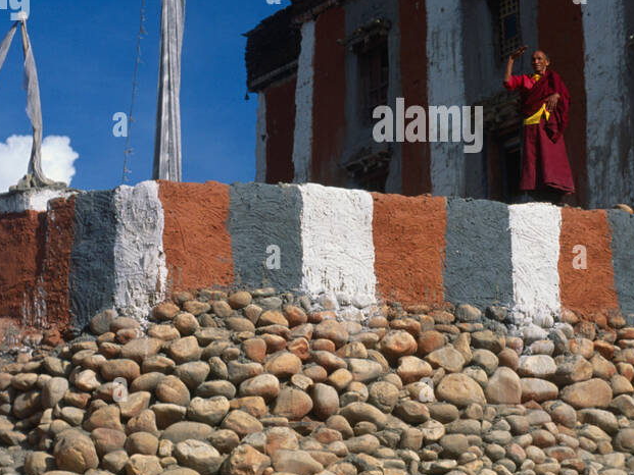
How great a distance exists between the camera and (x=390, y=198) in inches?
389

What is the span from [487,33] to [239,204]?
1093 centimetres

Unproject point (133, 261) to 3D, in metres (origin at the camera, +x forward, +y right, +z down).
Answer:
(9.27, -1.23, 0.16)

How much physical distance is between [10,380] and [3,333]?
0.43 meters

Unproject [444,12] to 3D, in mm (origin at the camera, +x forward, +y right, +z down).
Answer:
(20321, 1920, -3399)

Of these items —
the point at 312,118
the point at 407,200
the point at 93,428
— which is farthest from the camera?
the point at 312,118

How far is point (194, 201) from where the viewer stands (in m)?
9.40

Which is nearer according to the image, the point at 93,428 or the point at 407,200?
the point at 93,428

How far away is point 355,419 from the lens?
8.82m

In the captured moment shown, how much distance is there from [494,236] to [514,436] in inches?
65.6

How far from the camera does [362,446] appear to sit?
28.2 feet

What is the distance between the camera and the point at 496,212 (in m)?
10.2

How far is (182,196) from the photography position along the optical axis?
370 inches

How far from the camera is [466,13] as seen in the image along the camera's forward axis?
786 inches

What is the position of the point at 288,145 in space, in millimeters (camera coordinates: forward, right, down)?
(24447, -511, -1659)

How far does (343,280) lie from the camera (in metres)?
9.59

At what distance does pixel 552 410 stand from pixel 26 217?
12.9 feet

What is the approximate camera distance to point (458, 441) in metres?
8.74

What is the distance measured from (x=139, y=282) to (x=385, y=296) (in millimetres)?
1739

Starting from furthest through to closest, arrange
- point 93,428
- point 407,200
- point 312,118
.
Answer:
point 312,118
point 407,200
point 93,428

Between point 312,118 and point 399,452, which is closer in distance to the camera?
point 399,452

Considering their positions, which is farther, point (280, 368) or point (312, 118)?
point (312, 118)

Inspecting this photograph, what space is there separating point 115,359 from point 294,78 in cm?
1652
